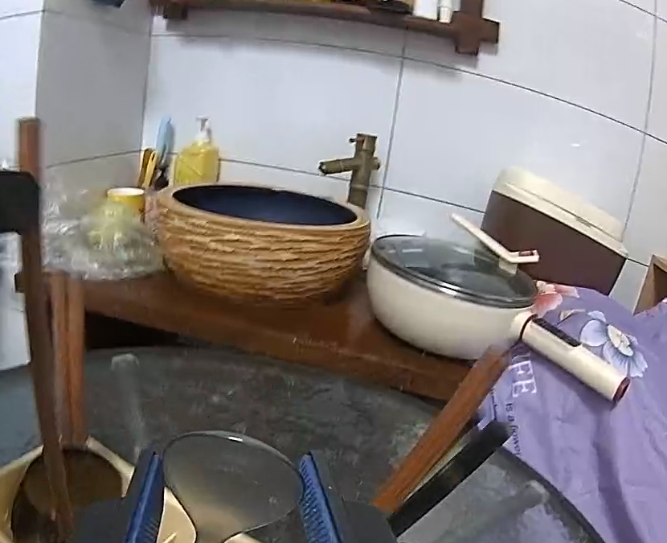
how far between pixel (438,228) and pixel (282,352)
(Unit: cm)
55.4
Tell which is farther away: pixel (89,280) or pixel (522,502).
pixel (89,280)
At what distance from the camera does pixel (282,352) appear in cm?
71.3
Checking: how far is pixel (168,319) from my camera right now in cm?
73.0
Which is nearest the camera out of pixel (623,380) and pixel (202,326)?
pixel (623,380)
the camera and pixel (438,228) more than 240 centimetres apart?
nope
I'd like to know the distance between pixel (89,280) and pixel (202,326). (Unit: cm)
24.2
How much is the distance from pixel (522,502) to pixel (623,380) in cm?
24.7
